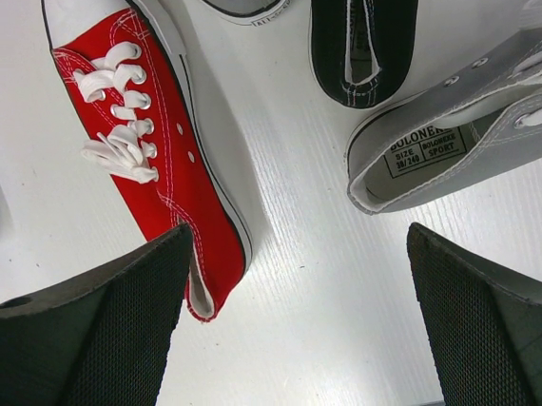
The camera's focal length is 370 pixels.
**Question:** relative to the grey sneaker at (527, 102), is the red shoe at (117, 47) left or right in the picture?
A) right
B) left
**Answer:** B)

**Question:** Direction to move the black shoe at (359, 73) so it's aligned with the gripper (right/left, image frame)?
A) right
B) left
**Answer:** B)

